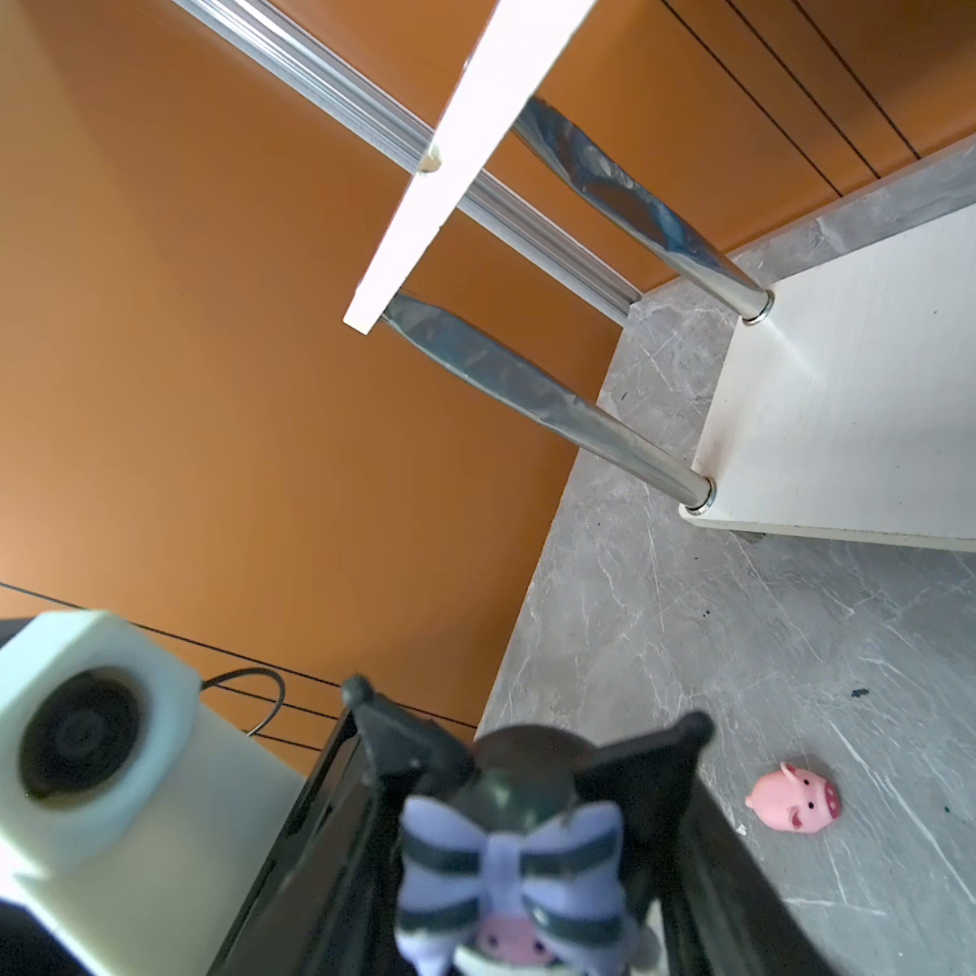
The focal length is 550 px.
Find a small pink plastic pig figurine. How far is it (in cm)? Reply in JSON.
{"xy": [791, 798], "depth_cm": 31.8}
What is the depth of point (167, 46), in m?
0.603
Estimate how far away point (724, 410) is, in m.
0.444
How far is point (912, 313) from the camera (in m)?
0.332
